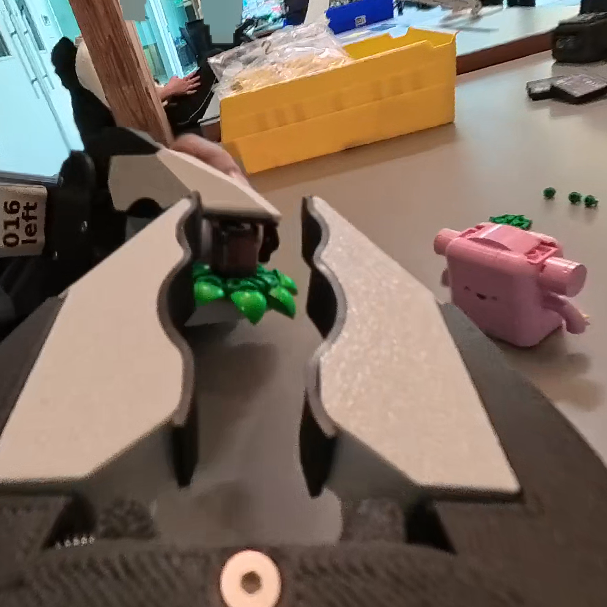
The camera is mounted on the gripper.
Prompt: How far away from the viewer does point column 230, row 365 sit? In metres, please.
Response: 0.300 m from the camera.

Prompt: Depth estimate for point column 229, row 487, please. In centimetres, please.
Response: About 22.8 cm.

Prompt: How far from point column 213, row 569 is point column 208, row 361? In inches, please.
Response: It's about 10.2 in.

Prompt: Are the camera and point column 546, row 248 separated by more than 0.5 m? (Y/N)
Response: N

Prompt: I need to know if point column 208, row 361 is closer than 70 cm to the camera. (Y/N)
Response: Y

